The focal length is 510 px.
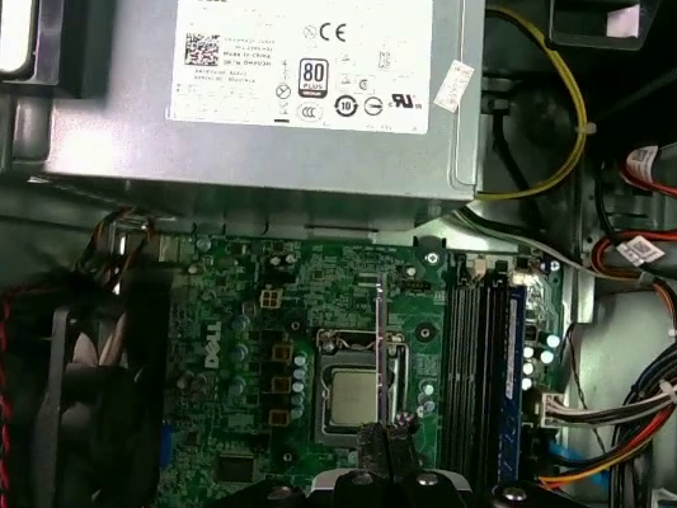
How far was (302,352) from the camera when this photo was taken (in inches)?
11.45

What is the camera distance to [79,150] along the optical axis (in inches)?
5.94

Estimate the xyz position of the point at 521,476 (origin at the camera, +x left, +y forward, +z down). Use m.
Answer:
(-0.100, 0.273, 0.122)

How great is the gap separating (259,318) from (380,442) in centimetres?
16.0

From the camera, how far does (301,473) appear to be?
0.290 meters

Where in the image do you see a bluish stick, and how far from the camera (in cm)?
[513, 344], 26.9 cm

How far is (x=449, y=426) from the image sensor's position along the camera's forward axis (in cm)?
28.9

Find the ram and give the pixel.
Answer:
[380,357]

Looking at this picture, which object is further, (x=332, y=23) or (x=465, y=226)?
(x=465, y=226)

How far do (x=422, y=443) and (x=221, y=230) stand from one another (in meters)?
0.171

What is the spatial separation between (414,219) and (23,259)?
0.154 metres

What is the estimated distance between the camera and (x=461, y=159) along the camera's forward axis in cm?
15.2

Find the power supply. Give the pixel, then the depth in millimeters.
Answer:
(267, 76), 152 millimeters

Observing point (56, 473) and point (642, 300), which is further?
point (642, 300)

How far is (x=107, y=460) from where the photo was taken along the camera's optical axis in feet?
0.633

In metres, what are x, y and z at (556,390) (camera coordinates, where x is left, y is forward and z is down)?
(-0.128, 0.291, 0.080)

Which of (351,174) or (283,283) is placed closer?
(351,174)

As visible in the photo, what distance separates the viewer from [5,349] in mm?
147

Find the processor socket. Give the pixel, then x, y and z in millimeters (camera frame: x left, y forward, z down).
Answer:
(348, 395), at (-6, 285, 80)

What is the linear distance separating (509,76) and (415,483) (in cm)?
26.5

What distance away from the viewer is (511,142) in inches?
12.03
